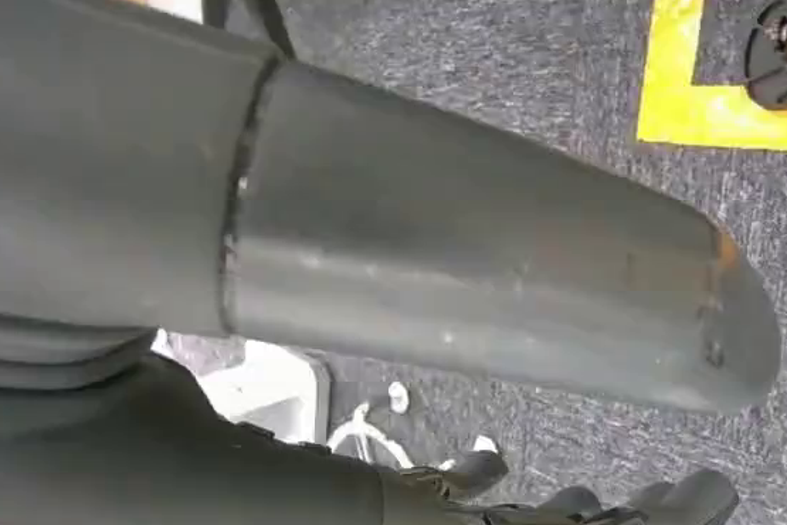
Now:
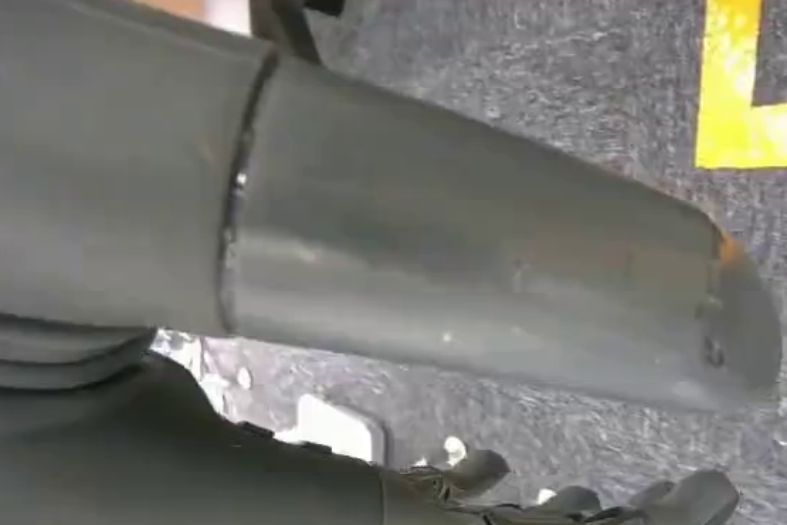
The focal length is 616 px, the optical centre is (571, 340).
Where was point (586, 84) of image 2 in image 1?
[539, 45]
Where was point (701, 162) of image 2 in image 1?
[641, 135]
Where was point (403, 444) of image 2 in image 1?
[348, 388]
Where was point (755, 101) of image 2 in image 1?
[694, 80]
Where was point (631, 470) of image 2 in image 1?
[561, 422]
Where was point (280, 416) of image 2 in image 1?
[226, 353]
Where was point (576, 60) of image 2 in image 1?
[530, 20]
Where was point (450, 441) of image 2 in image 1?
[393, 387]
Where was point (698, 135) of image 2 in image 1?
[641, 108]
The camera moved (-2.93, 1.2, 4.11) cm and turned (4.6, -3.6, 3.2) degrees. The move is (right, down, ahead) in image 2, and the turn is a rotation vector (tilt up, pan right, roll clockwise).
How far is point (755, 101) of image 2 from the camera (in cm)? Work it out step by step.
In image 1: (694, 80)
Lens distortion: small
Corrected for the turn = (694, 80) rotated by (-4.6, 3.6, -3.2) degrees = (717, 126)
Parallax in x = 717 - 755 = -38 px
Pixels from centre = 717 - 571 = 146 px
Depth = (focal length * move right - pixels from centre * move ahead) / parallax = (616 * (-2.93) - 146 * 4.11) / (-38) = (-1804.88 - 600.06) / (-38) = -2404.94 / (-38) = 63.3 cm
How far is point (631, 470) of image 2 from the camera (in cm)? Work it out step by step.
In image 1: (561, 422)
Lens distortion: small
Corrected for the turn = (561, 422) rotated by (-4.6, 3.6, -3.2) degrees = (606, 472)
Parallax in x = 606 - 631 = -25 px
Pixels from centre = 606 - 571 = 35 px
Depth = (focal length * move right - pixels from centre * move ahead) / parallax = (616 * (-2.93) - 35 * 4.11) / (-25) = (-1804.88 - 143.85) / (-25) = -1948.73 / (-25) = 77.9 cm
